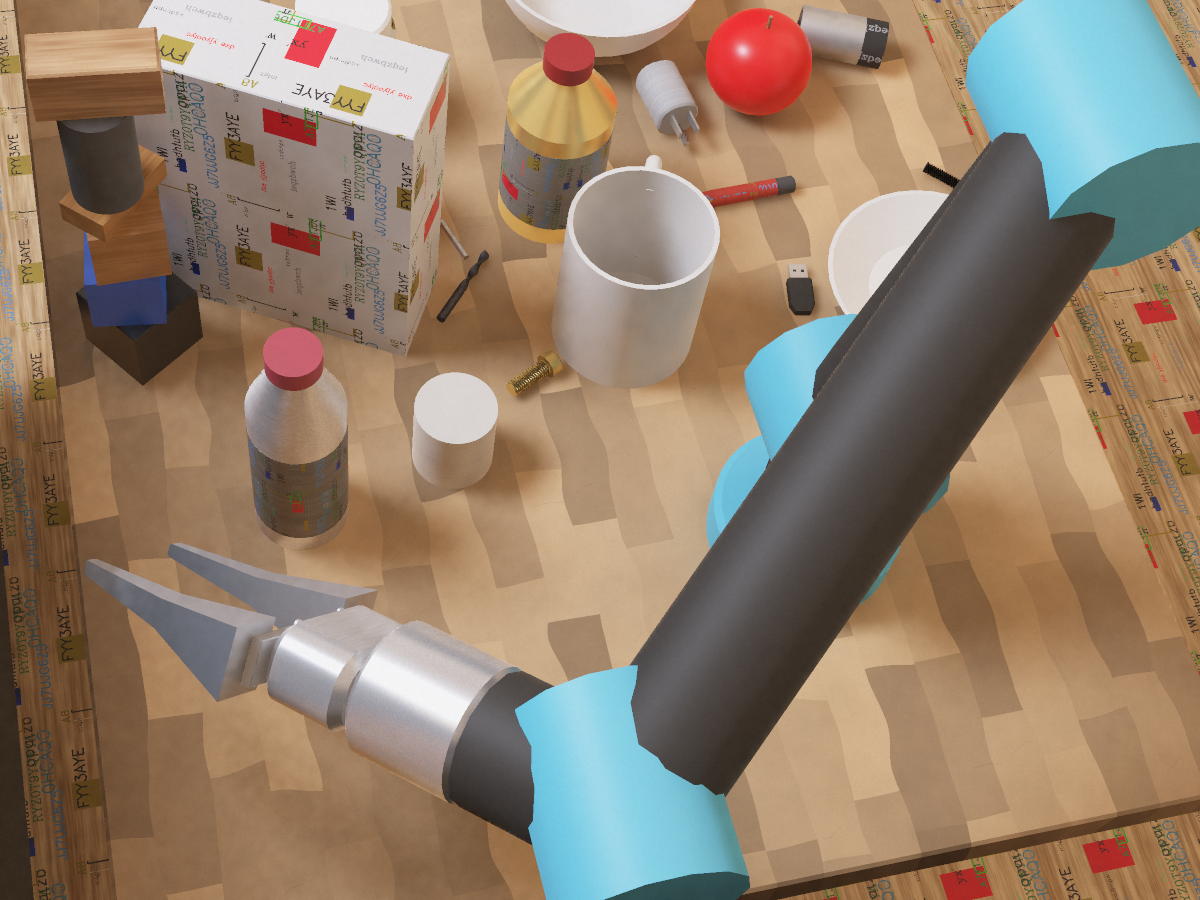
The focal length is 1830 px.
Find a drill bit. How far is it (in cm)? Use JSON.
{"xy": [461, 288], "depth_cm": 115.1}
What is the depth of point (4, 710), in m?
1.647
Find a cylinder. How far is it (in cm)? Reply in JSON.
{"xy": [454, 430], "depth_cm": 104.3}
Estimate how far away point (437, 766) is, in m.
0.796
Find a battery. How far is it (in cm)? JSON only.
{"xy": [844, 36], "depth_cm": 126.6}
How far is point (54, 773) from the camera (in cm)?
171.3
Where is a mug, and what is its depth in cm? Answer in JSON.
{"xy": [634, 247], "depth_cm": 115.1}
